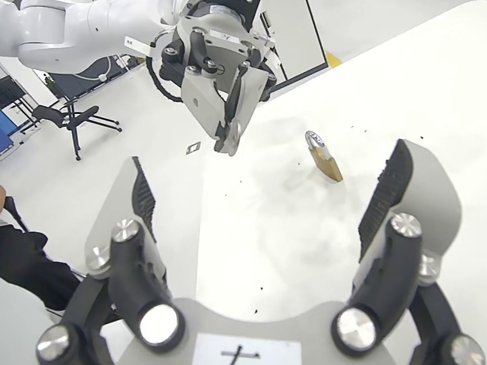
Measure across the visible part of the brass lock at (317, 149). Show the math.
Physical size ≈ 6.8 cm
Edge pixels: (306, 131), (337, 182)
Apparent size = √((337 - 306)² + (182 - 131)²) = 60 px
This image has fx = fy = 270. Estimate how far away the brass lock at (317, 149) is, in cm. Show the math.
Distance from the camera = focal length · physical size / apparent size = 270 · 6.8 / 60 = 30.6 cm
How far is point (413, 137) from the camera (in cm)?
29.3
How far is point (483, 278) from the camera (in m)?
0.169
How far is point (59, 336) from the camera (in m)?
0.061
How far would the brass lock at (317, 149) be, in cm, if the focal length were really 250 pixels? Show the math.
Distance from the camera = focal length · physical size / apparent size = 250 · 6.8 / 60 = 28.3 cm
